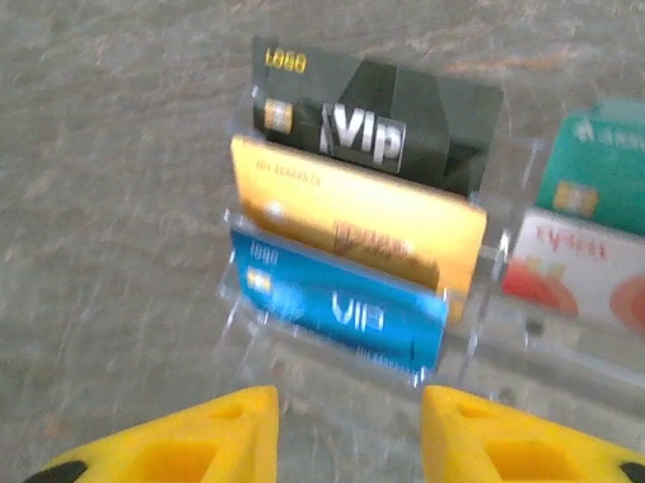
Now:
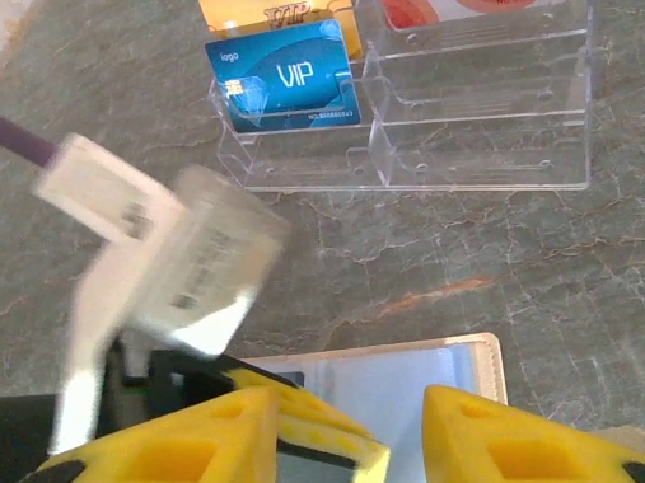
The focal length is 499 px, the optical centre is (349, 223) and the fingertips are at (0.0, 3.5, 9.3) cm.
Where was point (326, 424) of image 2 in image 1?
out of view
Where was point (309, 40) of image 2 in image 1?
[394, 298]
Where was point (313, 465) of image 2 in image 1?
out of view
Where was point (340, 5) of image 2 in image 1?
[455, 280]
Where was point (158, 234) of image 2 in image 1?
out of view
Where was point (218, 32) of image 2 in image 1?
[252, 209]
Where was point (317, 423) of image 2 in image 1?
out of view
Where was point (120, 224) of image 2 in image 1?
out of view
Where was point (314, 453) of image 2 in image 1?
out of view
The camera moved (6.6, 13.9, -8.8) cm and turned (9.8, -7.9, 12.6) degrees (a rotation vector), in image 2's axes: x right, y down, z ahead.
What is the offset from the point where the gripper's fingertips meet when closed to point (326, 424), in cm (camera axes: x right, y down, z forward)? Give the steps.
Match in image 1: out of view, so can't triangulate
Estimated depth ≈ 16.8 cm
Right of the camera = (x − centre x) × depth ÷ focal length = (326 − 349) × 16.8 ÷ 499 = -0.8 cm
Down from the camera = (y − centre y) × depth ÷ focal length = (424 − 223) × 16.8 ÷ 499 = 6.8 cm
From the fingertips = (right, down, depth) − fingertips = (-0.8, 6.8, 16.8) − (0.0, 3.5, 9.3) = (-0.8, 3.3, 7.5) cm
Between the fingers? no
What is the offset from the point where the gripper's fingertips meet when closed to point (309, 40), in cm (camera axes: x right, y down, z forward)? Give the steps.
Match in image 1: (394, 298)
Lens distortion: small
Corrected for the turn = (394, 298) rotated by (-9.8, 7.9, -12.6) degrees = (494, 370)
Disparity in y = 370 − 40 = 330 px
Pixels from centre = 370 − 223 = 147 px
Depth = (focal length × move down − pixels from centre × move ahead) ÷ disparity = (499 × 13.9 − 147 × (-8.8)) ÷ 330 = (6936.1 − (-1293.6)) ÷ 330 = 8229.7 ÷ 330 = 24.9 cm
Right of the camera = (x − centre x) × depth ÷ focal length = (309 − 349) × 24.9 ÷ 499 = -2.0 cm
Down from the camera = (y − centre y) × depth ÷ focal length = (40 − 223) × 24.9 ÷ 499 = -9.1 cm
From the fingertips = (right, down, depth) − fingertips = (-2.0, -9.1, 24.9) − (0.0, 3.5, 9.3) = (-2.0, -12.6, 15.6) cm
Between the fingers? no
